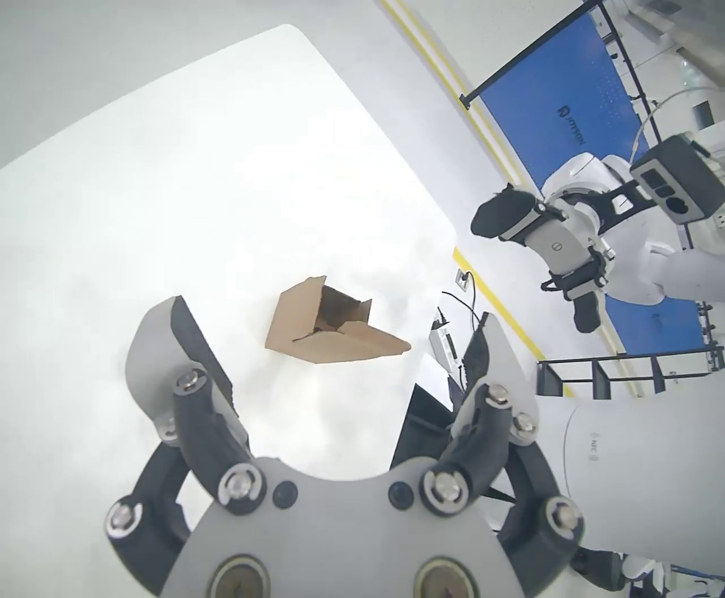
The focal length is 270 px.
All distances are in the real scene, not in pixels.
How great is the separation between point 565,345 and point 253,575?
3400 mm

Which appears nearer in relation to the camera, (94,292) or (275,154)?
(94,292)

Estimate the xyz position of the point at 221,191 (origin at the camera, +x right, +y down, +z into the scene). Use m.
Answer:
(-0.165, -0.149, 0.353)

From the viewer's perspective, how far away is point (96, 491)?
0.22 metres

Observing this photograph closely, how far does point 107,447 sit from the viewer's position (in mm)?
232

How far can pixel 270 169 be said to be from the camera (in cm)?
40.6

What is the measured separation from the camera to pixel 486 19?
6.351 ft

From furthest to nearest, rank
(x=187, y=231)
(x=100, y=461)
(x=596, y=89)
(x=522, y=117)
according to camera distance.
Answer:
(x=522, y=117), (x=596, y=89), (x=187, y=231), (x=100, y=461)

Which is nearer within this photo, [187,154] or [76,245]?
[76,245]

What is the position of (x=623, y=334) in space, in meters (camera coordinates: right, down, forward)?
(3.821, 0.423, 3.506)

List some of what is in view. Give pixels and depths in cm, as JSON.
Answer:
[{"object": "carton", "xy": [291, 326], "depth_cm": 30.1}]

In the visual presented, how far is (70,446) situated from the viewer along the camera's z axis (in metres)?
0.22

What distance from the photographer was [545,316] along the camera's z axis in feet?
8.09

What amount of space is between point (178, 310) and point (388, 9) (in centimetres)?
321.1

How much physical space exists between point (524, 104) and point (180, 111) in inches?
120.41

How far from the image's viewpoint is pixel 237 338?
0.33 metres

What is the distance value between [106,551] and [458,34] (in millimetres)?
3323

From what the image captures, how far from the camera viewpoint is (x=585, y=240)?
24.8 centimetres
